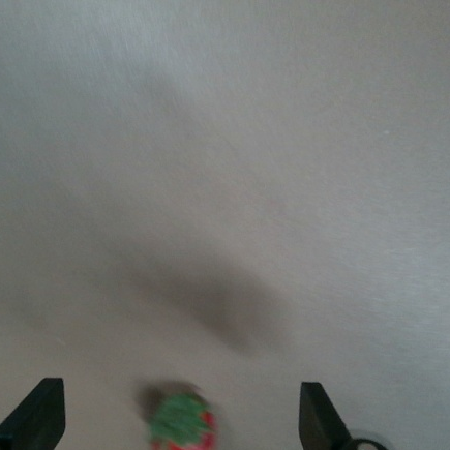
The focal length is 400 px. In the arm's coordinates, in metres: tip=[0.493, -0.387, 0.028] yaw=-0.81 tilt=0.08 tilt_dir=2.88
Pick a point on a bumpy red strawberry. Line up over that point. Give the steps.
Bumpy red strawberry: at (182, 426)
Going straight down, the gripper lands at: (192, 370)
Offset right in the picture ≈ -0.003 m
Offset up in the picture ≈ -0.022 m
Picture right, in the arm's axes = (cos(yaw), sin(yaw)) = (cos(-0.81), sin(-0.81)) = (0.689, -0.724)
Picture up, in the arm's axes = (-sin(yaw), cos(yaw)) = (0.724, 0.689)
Move = offset right * picture right + offset up * picture up = -0.003 * (0.689, -0.724) + (-0.022) * (0.724, 0.689) = (-0.018, -0.013) m
Goal = tip + move = (0.493, -0.387) + (-0.018, -0.013) = (0.475, -0.400) m
Length of the move = sqrt((-0.018)^2 + (-0.013)^2) = 0.022 m
Lined up before the move (within 0.02 m)? 0.022 >= 0.02, so no
